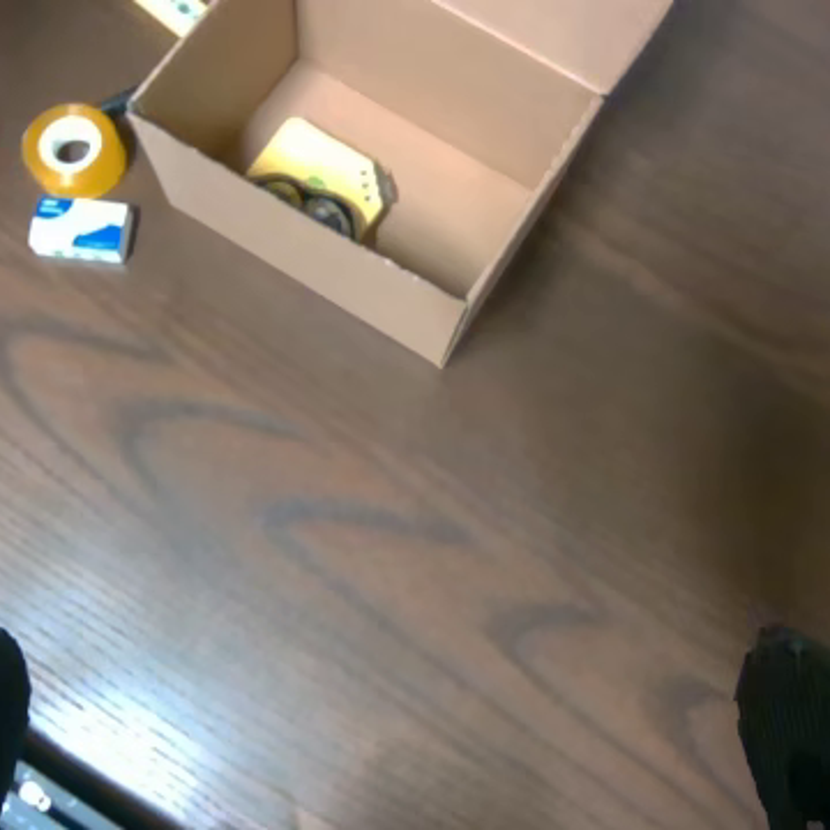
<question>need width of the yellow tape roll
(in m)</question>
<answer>Close to 0.059 m.</answer>
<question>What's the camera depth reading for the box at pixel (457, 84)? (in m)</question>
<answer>Looks like 0.421 m.</answer>
